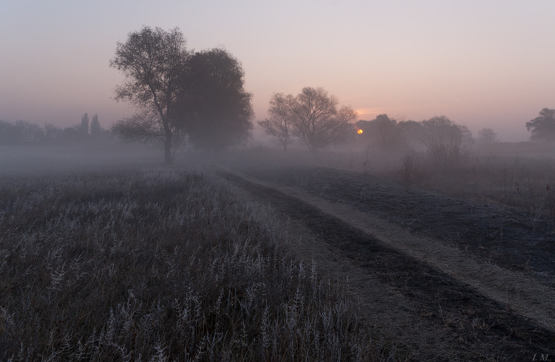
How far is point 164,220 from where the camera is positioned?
255 inches

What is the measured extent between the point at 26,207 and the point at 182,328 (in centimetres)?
707

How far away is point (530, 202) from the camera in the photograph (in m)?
8.25

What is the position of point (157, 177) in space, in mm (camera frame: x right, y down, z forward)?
(-6414, -163, 14289)

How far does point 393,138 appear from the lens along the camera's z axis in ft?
98.6

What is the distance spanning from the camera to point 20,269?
12.0 ft

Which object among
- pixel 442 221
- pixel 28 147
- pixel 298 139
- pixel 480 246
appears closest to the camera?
pixel 480 246

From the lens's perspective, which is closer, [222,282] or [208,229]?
[222,282]

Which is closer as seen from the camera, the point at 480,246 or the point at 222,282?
the point at 222,282

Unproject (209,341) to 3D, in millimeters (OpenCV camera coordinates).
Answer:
(-640, 1507, 2520)

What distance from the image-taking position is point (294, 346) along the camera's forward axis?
2.64m

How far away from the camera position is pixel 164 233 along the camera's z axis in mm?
5633

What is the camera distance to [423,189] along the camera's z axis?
1148 centimetres

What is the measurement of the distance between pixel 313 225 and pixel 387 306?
13.2 feet

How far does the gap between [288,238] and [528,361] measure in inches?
169

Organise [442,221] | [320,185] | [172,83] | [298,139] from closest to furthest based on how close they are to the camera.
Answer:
[442,221] < [320,185] < [172,83] < [298,139]

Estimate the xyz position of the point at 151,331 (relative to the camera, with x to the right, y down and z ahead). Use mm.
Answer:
(-1190, 1415, 2523)

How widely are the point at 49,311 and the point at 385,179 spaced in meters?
13.8

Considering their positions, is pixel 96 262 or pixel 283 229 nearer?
pixel 96 262

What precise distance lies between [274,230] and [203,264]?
7.51ft

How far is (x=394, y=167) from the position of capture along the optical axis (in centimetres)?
1798

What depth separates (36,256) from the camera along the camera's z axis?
13.3 ft

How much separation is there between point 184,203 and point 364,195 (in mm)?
6795
